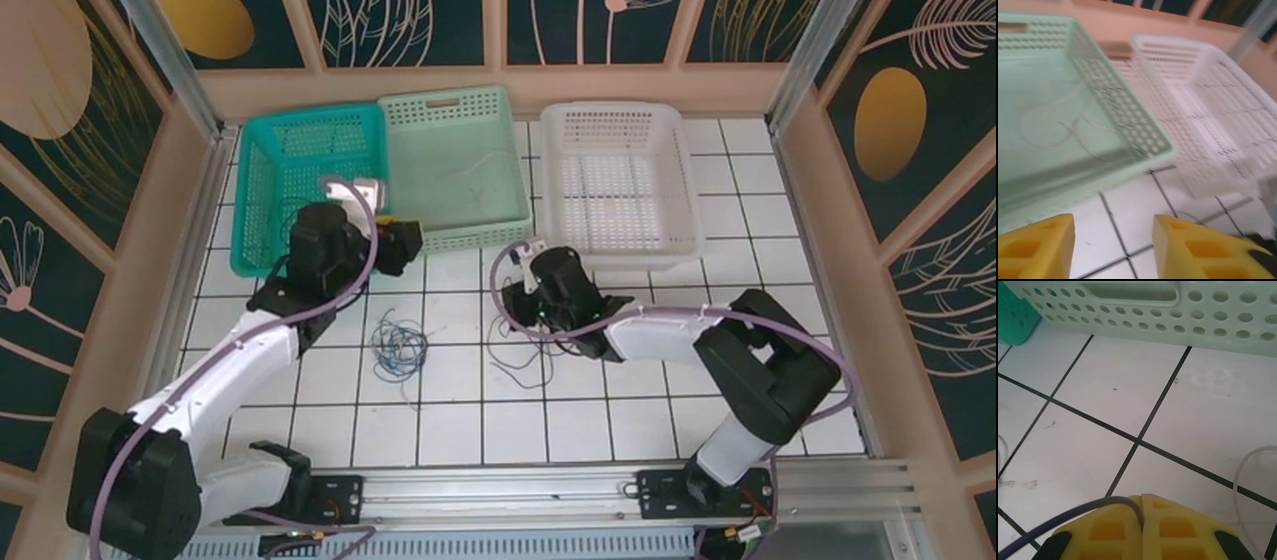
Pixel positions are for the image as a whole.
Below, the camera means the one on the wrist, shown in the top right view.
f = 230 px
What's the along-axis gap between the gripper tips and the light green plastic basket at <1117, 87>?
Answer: About 31.0 centimeters, forward only.
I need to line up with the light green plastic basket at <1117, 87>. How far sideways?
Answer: Should be 0.9 centimeters right.
